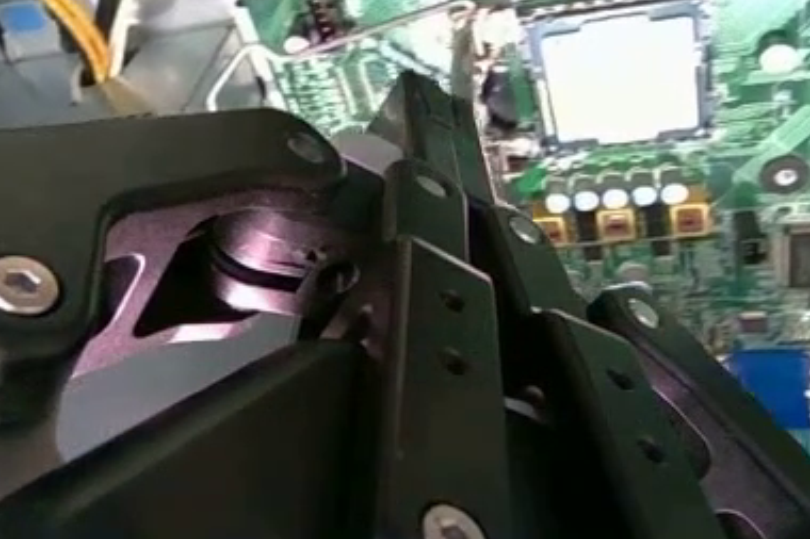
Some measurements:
### Set the gripper width for the cpu: how wide is it?
~3.8 cm

